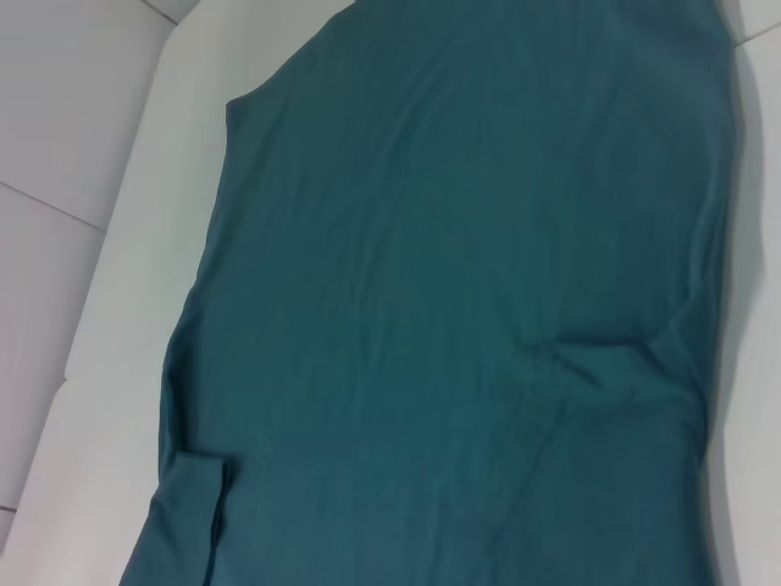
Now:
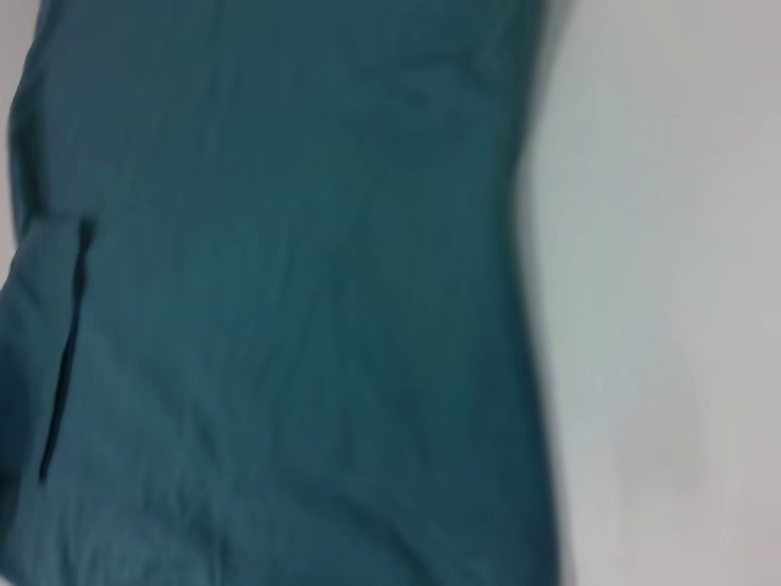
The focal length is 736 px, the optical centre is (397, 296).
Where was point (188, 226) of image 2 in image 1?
[334, 481]
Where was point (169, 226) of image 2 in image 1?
[314, 478]
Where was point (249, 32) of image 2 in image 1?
[404, 291]
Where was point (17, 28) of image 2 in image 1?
[180, 268]
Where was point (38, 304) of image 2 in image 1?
[174, 546]
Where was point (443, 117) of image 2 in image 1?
[618, 399]
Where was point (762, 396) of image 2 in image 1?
out of view
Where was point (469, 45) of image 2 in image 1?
[642, 326]
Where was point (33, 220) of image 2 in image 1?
[178, 456]
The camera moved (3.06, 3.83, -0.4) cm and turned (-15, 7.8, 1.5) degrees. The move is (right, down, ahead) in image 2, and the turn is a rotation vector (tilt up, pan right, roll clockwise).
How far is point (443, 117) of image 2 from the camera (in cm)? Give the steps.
In image 1: (618, 399)
Lens distortion: small
With the camera's turn undone = (618, 399) rotated by (15, -7.8, -1.5) degrees = (512, 200)
Disparity in y = 200 − 117 = 83 px
Pixels from centre = 200 − 296 = -96 px
Depth = (focal length × move down − pixels from centre × move ahead) ÷ disparity = (736 × 3.83 − (-96) × (-0.4)) ÷ 83 = (2818.88 − 38.4) ÷ 83 = 2780.48 ÷ 83 = 33.5 cm
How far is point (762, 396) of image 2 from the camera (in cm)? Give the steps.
In image 1: out of view, so can't triangulate
Depth ≈ 23.5 cm
